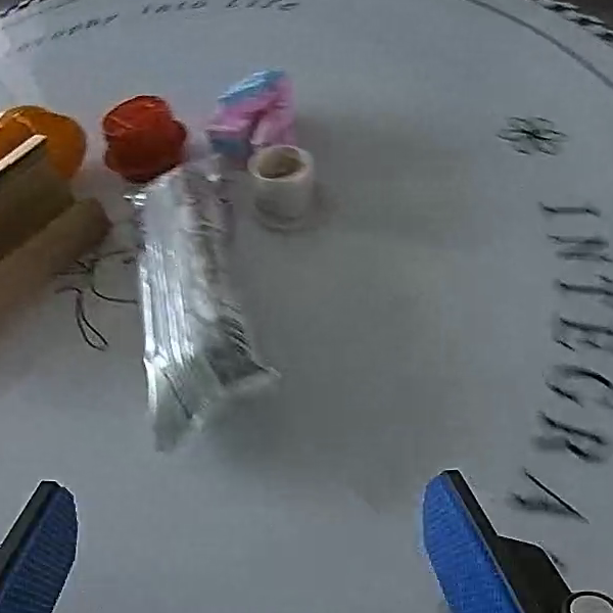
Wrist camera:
The small white roll @ <280, 169> — depth in cm? No need to be exact. Approximately 26 cm.
